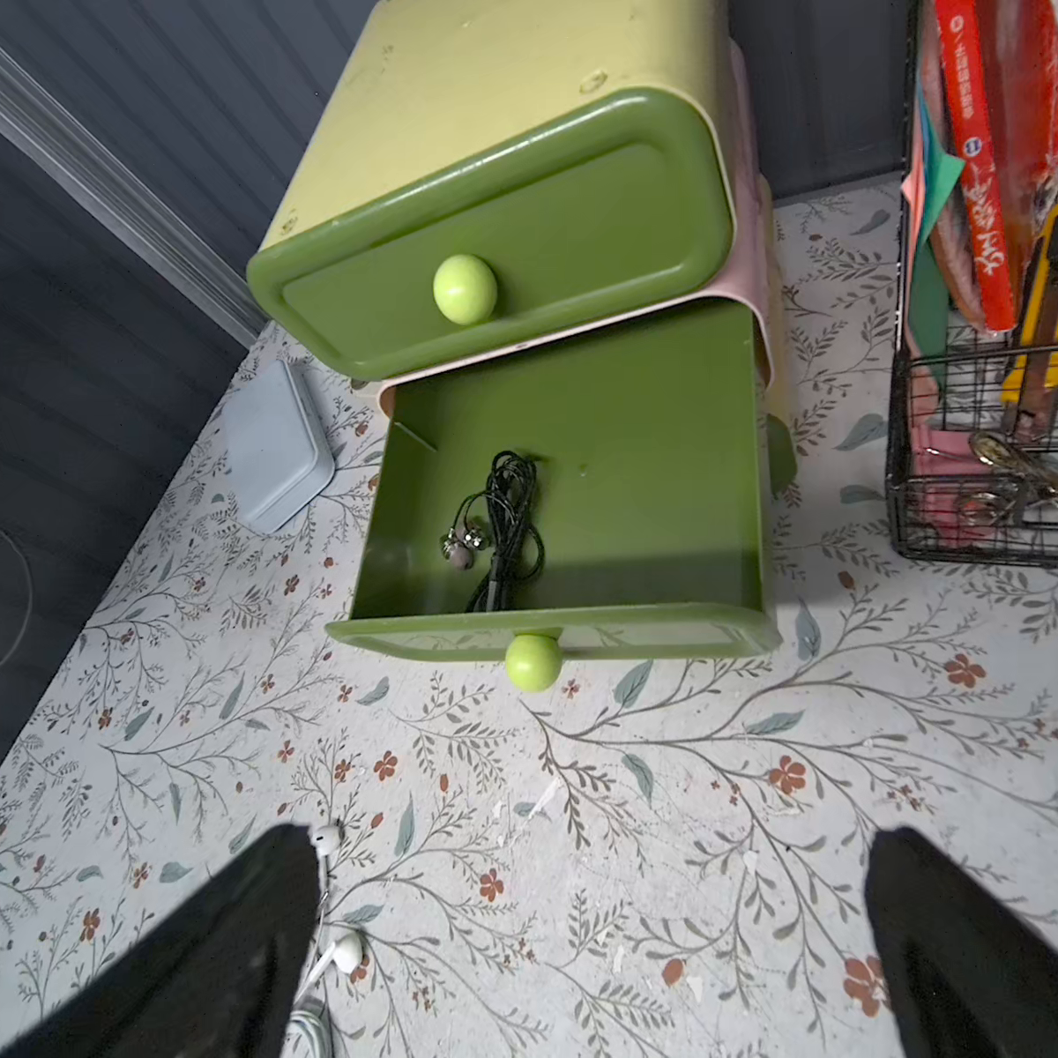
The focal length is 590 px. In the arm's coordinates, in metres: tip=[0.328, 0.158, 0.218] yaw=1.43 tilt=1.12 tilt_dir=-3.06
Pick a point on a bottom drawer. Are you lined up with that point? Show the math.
Bottom drawer: pixel (626, 406)
Going straight down, the gripper lands at: (801, 923)
Error right in the image ≈ -0.037 m
Error up in the image ≈ 0.210 m
Image right, in the arm's axes = (cos(yaw), sin(yaw)) = (cos(1.43), sin(1.43)) = (0.140, 0.990)
Image up, in the arm's axes = (-sin(yaw), cos(yaw)) = (-0.990, 0.140)
Move = error right · image right + error up · image up = -0.037 · (0.140, 0.990) + 0.210 · (-0.990, 0.140) = (-0.213, -0.007) m
New position = tip + move = (0.328, 0.158) + (-0.213, -0.007) = (0.115, 0.151) m
Length of the move = √((-0.213)² + (-0.007)²) = 0.213 m
Lined up (within 0.02 m)? 0.213 ≥ 0.02, so no
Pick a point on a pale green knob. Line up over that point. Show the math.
Pale green knob: pixel (467, 292)
Going straight down, the gripper lands at: (801, 923)
Error right in the image ≈ -0.057 m
Error up in the image ≈ 0.174 m
Image right, in the arm's axes = (cos(yaw), sin(yaw)) = (cos(1.43), sin(1.43)) = (0.140, 0.990)
Image up, in the arm's axes = (-sin(yaw), cos(yaw)) = (-0.990, 0.140)
Move = error right · image right + error up · image up = -0.057 · (0.140, 0.990) + 0.174 · (-0.990, 0.140) = (-0.180, -0.032) m
New position = tip + move = (0.328, 0.158) + (-0.180, -0.032) = (0.148, 0.126) m
Length of the move = √((-0.180)² + (-0.032)²) = 0.183 m
Lined up before the move (within 0.02 m)? 0.183 ≥ 0.02, so no
